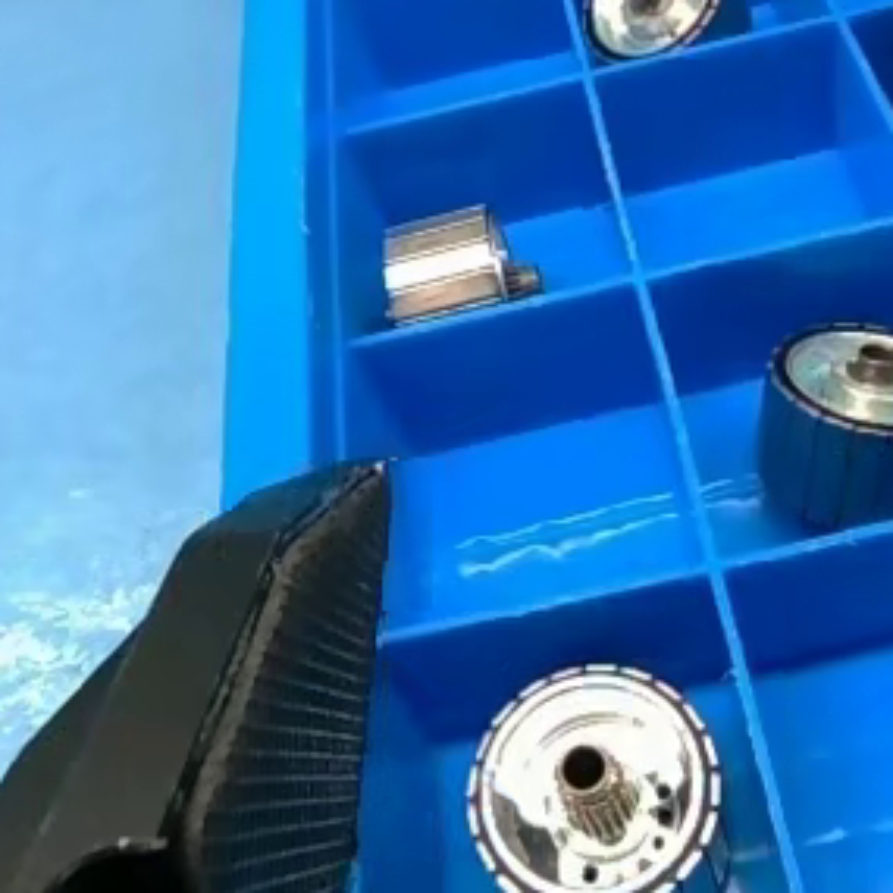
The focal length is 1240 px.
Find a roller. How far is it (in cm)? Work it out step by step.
Location: (590, 809)
Edges: (471, 820), (722, 806)
Apparent span = √((722 − 471)² + (820 − 806)²) = 251 px
Real span ≈ 3.4 cm
Depth = focal length × real span ÷ apparent span = 1240 × 3.4 ÷ 251 = 16.8 cm
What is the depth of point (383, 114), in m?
0.292
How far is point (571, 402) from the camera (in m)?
0.227
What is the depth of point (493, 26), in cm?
29.4
